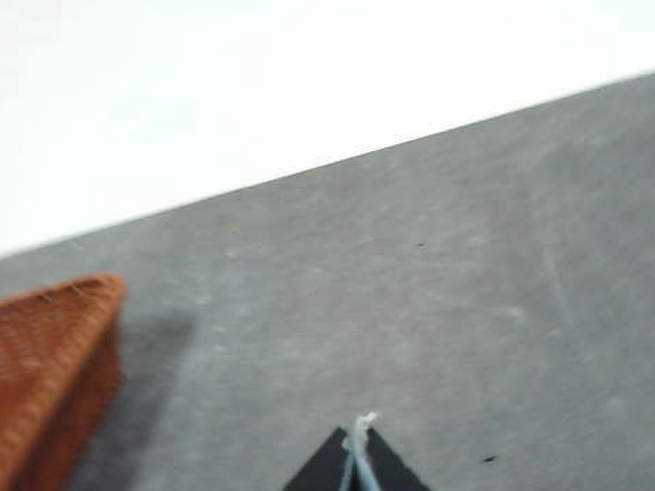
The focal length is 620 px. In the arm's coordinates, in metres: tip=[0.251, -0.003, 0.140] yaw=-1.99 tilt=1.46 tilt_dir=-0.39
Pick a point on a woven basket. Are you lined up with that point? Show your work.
Woven basket: at (13, 383)
Going straight down, the gripper lands: below the image
Error right in the image ≈ -0.295 m
Error up in the image ≈ 0.284 m
Image right, in the arm's axes = (cos(yaw), sin(yaw)) = (cos(-1.99), sin(-1.99)) = (-0.407, -0.913)
Image up, in the arm's axes = (-sin(yaw), cos(yaw)) = (0.913, -0.407)
Move = error right × image right + error up × image up = -0.295 × (-0.407, -0.913) + 0.284 × (0.913, -0.407) = (0.379, 0.154) m
Goal = tip + move = (0.251, -0.003) + (0.379, 0.154) = (0.630, 0.151) m
Distance to move = √(0.379² + 0.154²) = 0.409 m
Lined up (within 0.02 m)? 0.409 ≥ 0.02, so no
